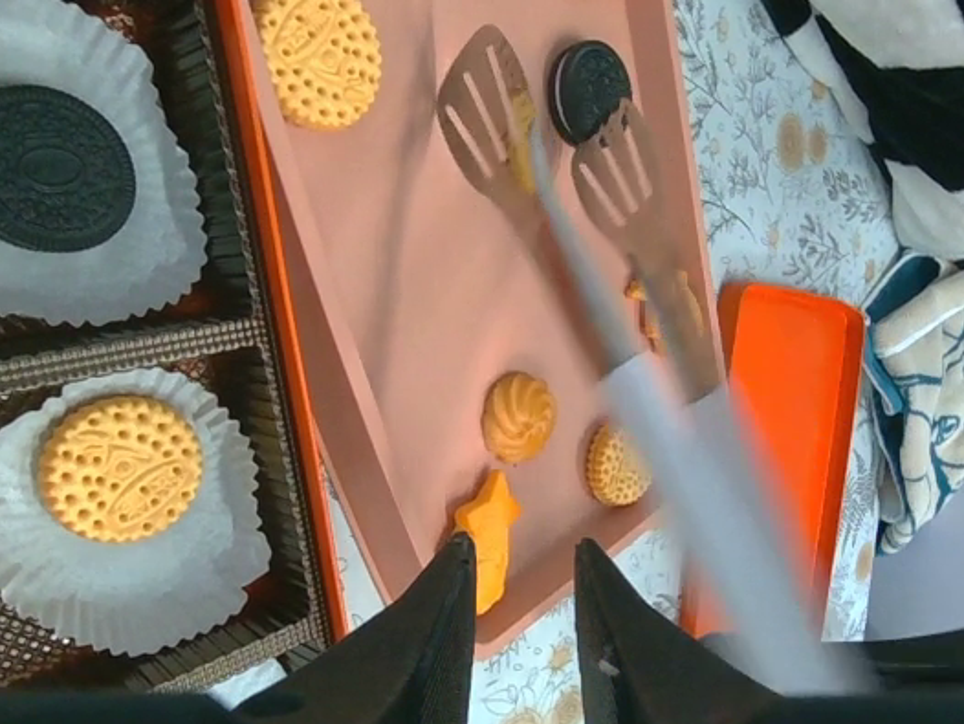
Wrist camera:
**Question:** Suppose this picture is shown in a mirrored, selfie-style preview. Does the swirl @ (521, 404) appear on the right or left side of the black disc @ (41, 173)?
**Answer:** Left

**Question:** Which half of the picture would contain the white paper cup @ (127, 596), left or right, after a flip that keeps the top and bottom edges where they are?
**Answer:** Right

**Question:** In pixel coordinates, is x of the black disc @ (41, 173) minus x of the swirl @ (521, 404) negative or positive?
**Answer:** Negative

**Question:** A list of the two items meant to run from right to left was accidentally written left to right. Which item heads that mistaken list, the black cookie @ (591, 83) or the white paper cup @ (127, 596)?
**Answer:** The white paper cup

